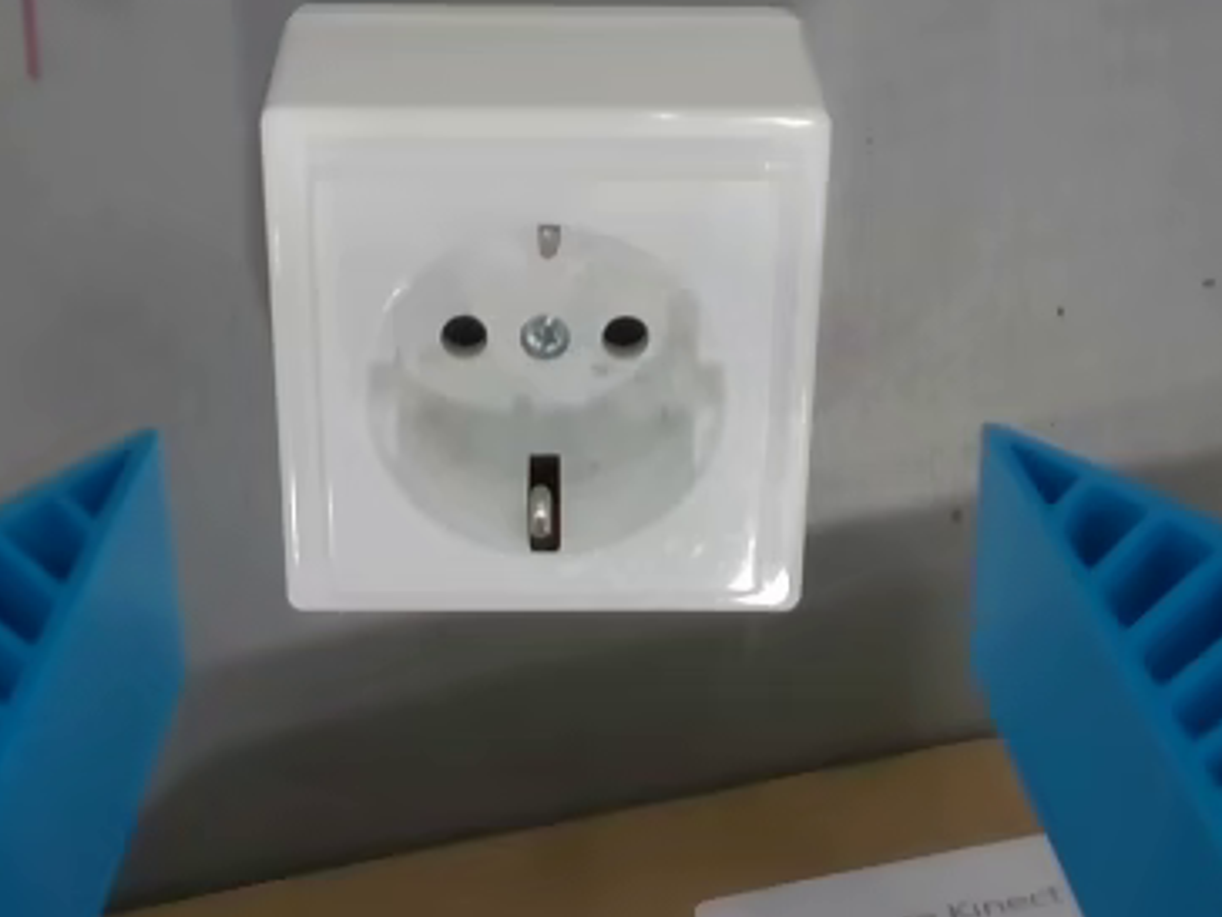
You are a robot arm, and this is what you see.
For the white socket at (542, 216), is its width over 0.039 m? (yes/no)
Yes
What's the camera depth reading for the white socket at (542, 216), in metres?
0.215 m
